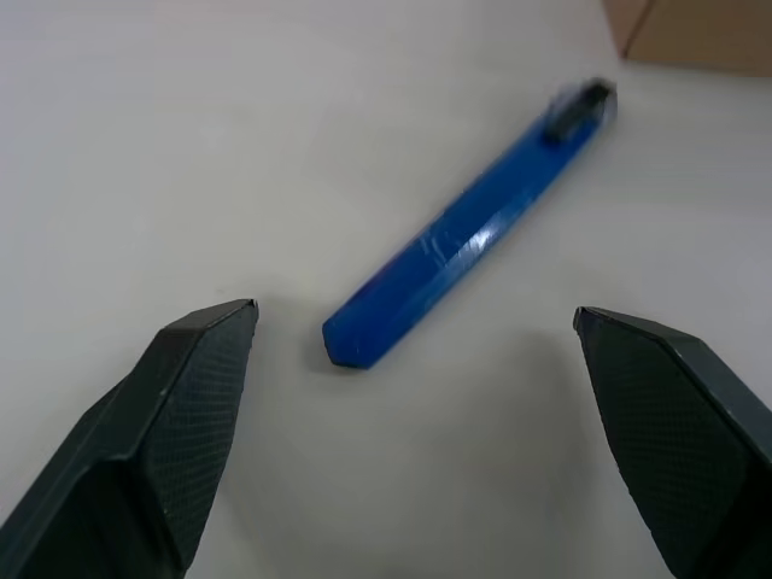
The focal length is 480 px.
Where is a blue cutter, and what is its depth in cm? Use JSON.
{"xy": [398, 296], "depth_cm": 10.1}
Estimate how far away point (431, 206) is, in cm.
12.2
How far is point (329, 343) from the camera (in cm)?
9.8
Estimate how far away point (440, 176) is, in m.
0.126
